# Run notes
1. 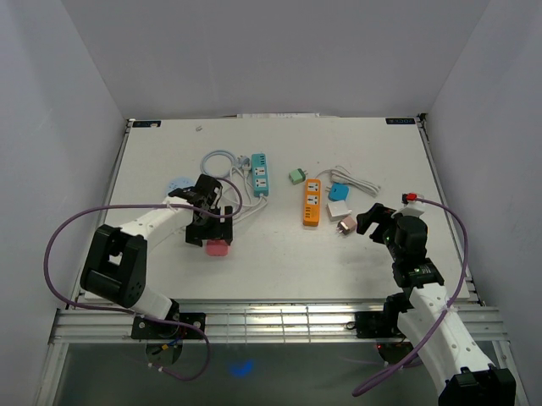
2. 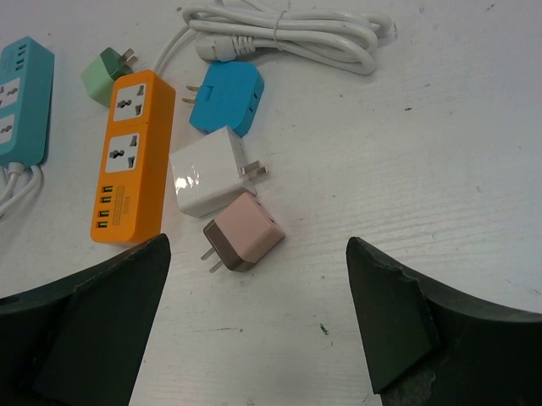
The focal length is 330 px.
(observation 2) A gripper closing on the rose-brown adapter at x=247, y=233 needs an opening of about 47 mm.
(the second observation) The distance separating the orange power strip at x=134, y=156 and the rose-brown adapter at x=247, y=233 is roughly 128 mm.
